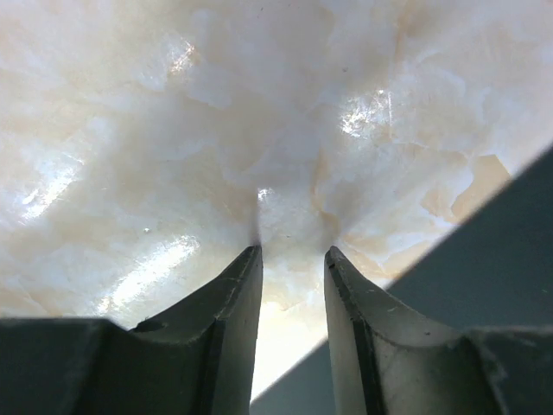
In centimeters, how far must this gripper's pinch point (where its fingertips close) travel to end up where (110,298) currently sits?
8.3

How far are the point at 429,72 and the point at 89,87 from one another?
0.325ft

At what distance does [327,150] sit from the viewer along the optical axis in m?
0.123

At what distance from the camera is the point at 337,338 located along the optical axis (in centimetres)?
10.2

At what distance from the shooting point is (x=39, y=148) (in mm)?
120

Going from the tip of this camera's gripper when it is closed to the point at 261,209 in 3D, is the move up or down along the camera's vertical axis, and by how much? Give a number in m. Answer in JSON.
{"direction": "up", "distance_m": 0.019}

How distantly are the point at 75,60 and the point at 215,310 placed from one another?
79mm

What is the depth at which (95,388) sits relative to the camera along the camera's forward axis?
0.109ft

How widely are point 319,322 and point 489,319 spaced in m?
0.085

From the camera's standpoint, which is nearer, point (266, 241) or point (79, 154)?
point (79, 154)

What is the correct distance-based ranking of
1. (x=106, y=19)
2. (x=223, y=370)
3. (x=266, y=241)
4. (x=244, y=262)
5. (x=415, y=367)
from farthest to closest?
(x=266, y=241), (x=244, y=262), (x=106, y=19), (x=223, y=370), (x=415, y=367)

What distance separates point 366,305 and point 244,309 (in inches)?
1.26

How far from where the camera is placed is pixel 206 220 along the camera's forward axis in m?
0.140

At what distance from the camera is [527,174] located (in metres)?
0.130

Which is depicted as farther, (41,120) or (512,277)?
(512,277)

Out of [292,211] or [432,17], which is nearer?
[432,17]

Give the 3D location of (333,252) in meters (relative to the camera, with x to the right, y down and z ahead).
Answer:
(0.020, 0.016, 0.132)

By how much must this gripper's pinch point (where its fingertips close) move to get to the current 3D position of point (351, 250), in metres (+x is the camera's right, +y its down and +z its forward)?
(0.025, -0.002, 0.002)

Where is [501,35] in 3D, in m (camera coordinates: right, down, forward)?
(0.063, -0.048, 0.102)

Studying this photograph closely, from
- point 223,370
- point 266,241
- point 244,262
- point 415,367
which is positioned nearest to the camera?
point 415,367

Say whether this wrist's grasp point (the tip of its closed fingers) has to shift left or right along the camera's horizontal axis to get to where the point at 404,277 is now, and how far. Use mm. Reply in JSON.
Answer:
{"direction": "right", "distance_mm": 51}

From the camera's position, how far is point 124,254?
14.9 centimetres

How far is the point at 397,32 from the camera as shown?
101 mm

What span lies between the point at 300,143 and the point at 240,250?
0.052 m

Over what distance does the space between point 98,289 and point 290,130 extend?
0.109m

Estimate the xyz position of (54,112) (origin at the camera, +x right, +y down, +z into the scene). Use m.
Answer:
(-0.066, -0.028, 0.113)

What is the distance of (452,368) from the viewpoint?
1.43 inches
